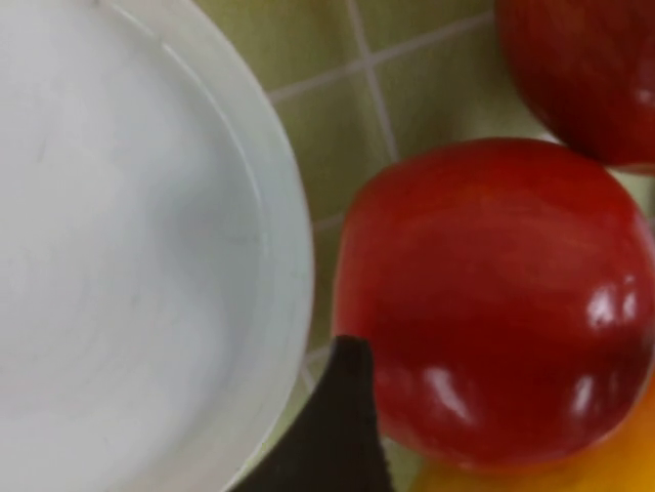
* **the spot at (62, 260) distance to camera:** 17 cm
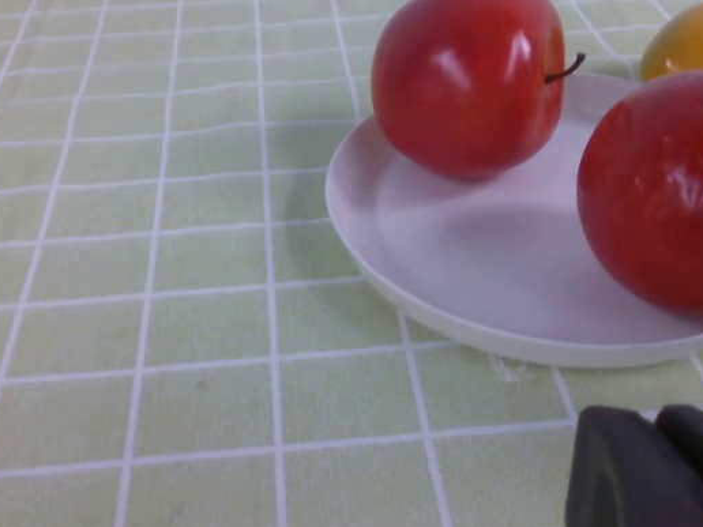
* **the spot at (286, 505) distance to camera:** 24 cm
